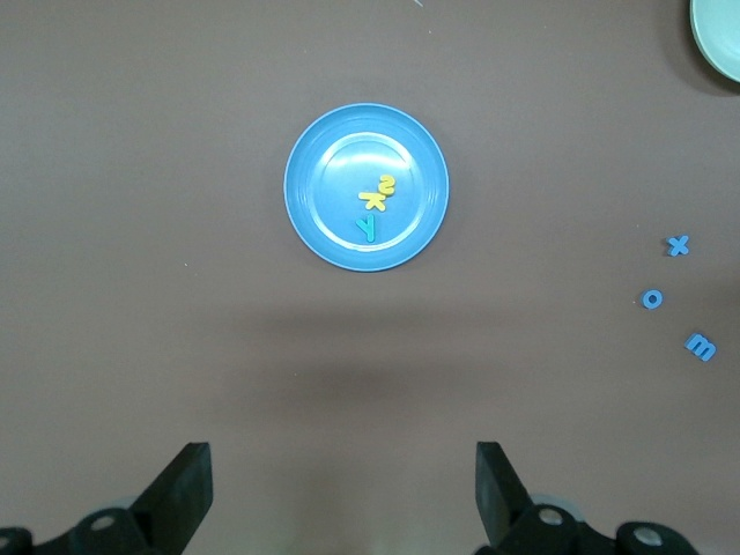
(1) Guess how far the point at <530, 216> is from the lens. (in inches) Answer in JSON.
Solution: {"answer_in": 22.3}
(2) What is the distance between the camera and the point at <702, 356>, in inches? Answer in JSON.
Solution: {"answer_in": 23.3}
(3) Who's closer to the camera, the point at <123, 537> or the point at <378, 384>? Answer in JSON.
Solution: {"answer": "point at <123, 537>"}
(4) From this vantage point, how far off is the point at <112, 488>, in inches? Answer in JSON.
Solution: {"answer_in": 24.6}
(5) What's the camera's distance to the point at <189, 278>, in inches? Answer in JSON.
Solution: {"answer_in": 22.8}
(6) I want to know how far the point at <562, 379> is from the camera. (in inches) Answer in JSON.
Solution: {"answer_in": 23.6}
